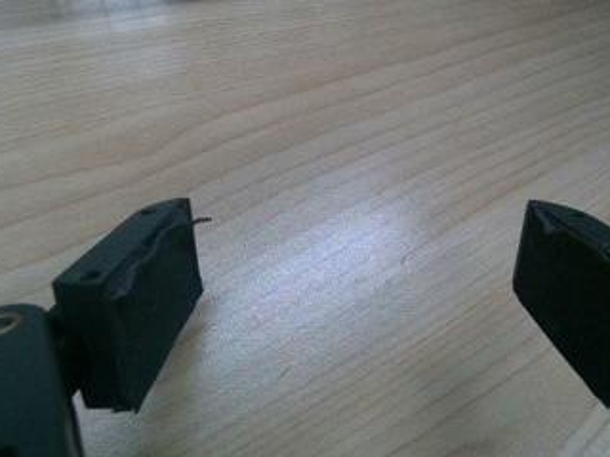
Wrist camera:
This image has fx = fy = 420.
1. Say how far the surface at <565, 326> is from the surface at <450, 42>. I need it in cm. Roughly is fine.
16
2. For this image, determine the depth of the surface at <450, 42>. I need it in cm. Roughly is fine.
19
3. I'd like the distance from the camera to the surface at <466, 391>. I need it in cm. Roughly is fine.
11
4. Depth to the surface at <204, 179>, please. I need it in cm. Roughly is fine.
14
